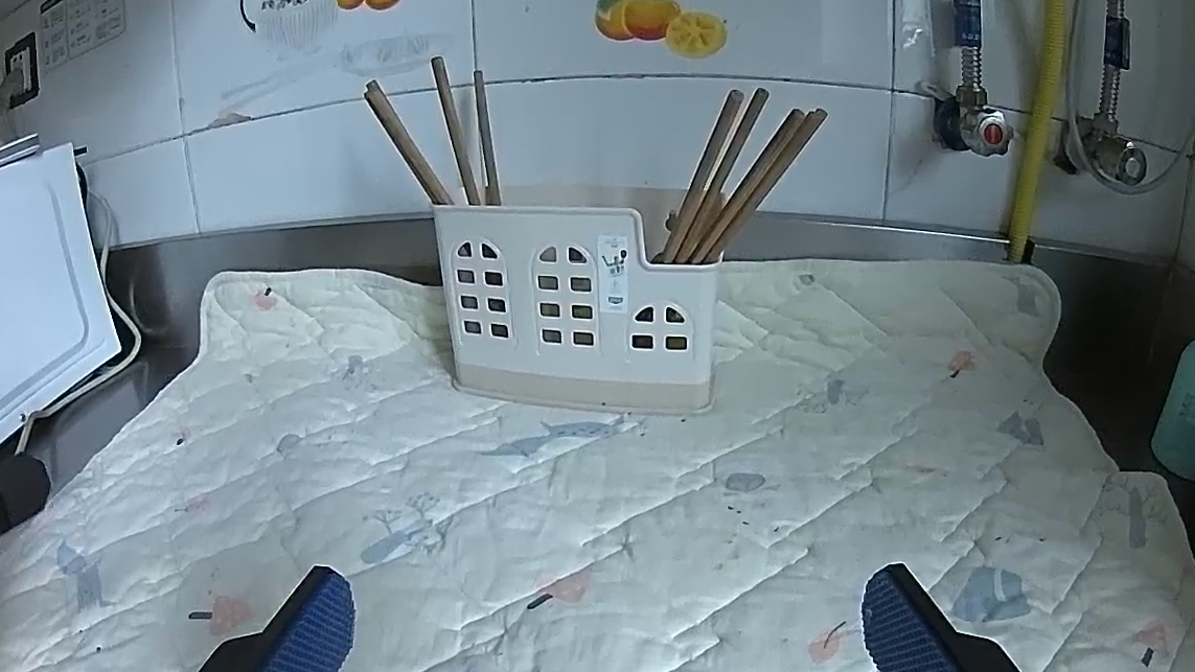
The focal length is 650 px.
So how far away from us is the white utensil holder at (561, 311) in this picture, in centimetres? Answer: Close to 42.5 centimetres.
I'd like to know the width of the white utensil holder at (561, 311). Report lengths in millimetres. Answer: Something like 187 millimetres.
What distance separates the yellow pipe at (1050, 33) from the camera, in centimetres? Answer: Close to 34.7 centimetres.
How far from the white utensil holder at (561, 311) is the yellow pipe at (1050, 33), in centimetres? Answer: Estimated: 43.8 centimetres.
